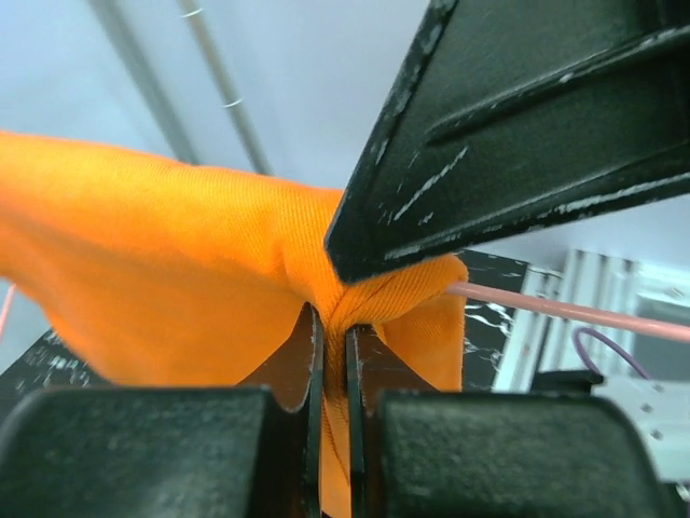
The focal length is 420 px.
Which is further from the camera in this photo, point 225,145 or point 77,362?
point 225,145

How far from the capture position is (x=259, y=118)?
0.69 m

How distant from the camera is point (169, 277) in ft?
0.56

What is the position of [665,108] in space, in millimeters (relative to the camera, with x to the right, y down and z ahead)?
(53, -26, 69)

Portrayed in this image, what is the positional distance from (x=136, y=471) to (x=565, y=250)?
0.66 meters

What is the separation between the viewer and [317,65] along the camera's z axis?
0.57 m

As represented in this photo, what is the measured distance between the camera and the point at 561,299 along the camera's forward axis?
0.55m

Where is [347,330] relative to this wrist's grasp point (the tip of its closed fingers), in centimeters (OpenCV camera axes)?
(0.2, 0.0, -3.2)

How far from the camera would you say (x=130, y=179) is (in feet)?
0.50

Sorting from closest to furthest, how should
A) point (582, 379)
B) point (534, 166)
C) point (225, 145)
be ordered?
1. point (534, 166)
2. point (582, 379)
3. point (225, 145)

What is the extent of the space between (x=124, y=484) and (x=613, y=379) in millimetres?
369

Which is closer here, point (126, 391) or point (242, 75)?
point (126, 391)

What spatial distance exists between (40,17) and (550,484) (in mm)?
826

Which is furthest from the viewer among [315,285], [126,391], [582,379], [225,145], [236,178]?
[225,145]

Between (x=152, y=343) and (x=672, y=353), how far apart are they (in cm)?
54.4

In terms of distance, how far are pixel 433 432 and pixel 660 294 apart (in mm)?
625

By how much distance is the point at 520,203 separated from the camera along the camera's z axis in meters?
0.08

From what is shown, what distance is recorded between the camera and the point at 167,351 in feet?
0.73

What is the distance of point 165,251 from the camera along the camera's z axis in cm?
15.3

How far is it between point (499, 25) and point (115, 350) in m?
0.26

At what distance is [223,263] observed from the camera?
0.468 feet

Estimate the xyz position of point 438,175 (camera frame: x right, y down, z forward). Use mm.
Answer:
(18, -18, 85)

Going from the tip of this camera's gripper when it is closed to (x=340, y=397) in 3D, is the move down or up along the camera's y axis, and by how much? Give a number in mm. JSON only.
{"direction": "down", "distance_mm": 18}

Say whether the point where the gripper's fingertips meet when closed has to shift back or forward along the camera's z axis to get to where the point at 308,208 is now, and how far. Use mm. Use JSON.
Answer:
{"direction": "back", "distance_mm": 20}

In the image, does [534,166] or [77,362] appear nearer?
[534,166]

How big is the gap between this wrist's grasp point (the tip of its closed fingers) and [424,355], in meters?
0.03

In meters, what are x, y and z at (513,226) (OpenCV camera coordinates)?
(0.032, -0.007, 0.081)
